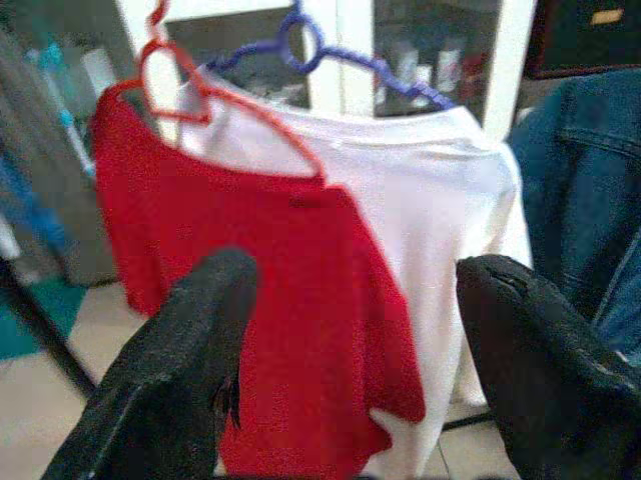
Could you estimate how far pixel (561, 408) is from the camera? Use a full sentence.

The estimated depth of pixel (561, 408) from the camera is 6.4 cm.

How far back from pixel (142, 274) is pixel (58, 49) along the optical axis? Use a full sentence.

Along the optical axis, pixel (58, 49) is offset behind pixel (142, 274) by 44.4 cm.

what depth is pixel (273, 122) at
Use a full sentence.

Measured from the camera, pixel (273, 122) is 29.9 cm away.

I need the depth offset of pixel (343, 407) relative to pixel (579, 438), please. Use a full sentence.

The distance from the camera to pixel (343, 407) exceeds that to pixel (579, 438) by 34.3 cm.

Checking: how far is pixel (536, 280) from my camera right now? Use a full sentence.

Seen from the camera, pixel (536, 280) lies at a depth of 7.9 cm.

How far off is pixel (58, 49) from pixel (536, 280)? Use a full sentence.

A string stretched from pixel (536, 280) to pixel (58, 49) would measure 120.0 cm.

